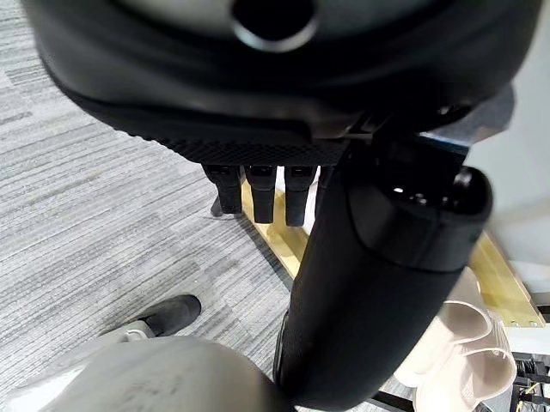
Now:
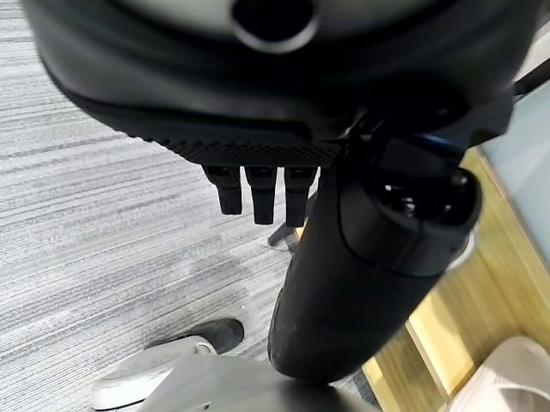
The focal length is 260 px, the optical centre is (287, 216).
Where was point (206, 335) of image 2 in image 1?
[159, 315]
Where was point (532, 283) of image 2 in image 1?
hidden
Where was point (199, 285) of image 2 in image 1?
[145, 268]
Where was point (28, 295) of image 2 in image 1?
out of view
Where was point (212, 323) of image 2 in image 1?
[165, 303]
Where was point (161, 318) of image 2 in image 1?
[109, 307]
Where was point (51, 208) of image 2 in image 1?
out of view
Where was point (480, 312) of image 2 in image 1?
hidden
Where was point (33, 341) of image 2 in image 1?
out of view
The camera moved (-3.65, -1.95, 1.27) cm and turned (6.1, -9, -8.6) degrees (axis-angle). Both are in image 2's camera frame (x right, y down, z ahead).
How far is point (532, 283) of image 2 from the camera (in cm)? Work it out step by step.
In image 1: hidden, so can't triangulate
Estimated depth ~ 43.1 cm
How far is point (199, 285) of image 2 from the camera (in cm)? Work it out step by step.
In image 1: (145, 268)
Lens distortion: small
Corrected for the turn = (145, 268) rotated by (-6.1, 9, 8.6) degrees = (184, 275)
Disparity in x = 184 - 199 = -15 px
Pixels from centre = 184 - 287 = -103 px
Depth = (focal length * move right - pixels from centre * move ahead) / disparity = (260 * (-3.65) - (-103) * 1.27) / (-15) = (-949 - (-130.81)) / (-15) = -818.19 / (-15) = 54.5 cm
